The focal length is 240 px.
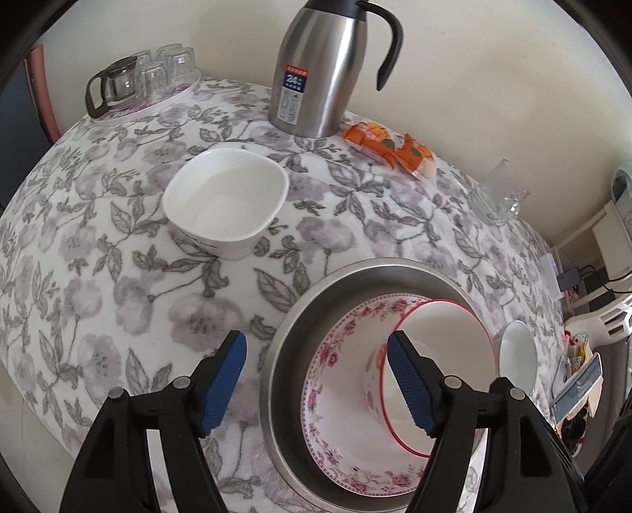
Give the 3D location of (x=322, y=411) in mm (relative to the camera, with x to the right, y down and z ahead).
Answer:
(6, 108, 165)

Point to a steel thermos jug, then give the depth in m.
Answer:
(319, 68), 0.241 m

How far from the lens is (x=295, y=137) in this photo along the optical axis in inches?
13.45

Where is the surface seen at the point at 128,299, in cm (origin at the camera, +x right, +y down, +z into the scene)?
(-19.1, 2.9, 19.2)

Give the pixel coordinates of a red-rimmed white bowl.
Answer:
(442, 354)

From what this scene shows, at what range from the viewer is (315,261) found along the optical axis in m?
0.259

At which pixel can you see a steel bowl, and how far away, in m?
(291,339), 0.166 m

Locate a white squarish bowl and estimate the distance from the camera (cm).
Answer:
[226, 197], 26.3 cm

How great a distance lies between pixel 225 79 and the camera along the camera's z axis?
1.308 feet

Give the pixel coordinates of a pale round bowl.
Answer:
[516, 351]

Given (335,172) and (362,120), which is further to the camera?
(362,120)

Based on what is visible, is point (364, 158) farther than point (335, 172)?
Yes

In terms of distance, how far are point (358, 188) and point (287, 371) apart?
0.830 feet

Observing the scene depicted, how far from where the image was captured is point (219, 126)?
0.319 meters

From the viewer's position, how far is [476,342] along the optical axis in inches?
6.40

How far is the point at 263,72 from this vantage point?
39.3 centimetres

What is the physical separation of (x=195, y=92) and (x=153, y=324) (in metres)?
0.467

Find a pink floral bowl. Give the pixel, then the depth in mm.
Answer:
[340,391], 180 mm

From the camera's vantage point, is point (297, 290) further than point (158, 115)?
No

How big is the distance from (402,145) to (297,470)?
0.443m

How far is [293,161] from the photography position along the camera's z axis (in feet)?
0.991

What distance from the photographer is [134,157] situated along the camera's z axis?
0.262m

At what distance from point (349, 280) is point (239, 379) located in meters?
0.131
